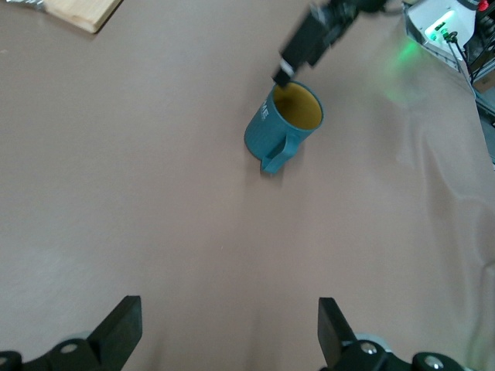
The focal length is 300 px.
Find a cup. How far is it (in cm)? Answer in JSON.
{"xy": [281, 124], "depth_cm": 37.0}
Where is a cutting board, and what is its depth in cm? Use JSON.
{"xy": [88, 15], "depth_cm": 40.8}
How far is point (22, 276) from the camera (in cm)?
27.8
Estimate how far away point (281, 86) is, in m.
0.386
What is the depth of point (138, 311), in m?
0.147
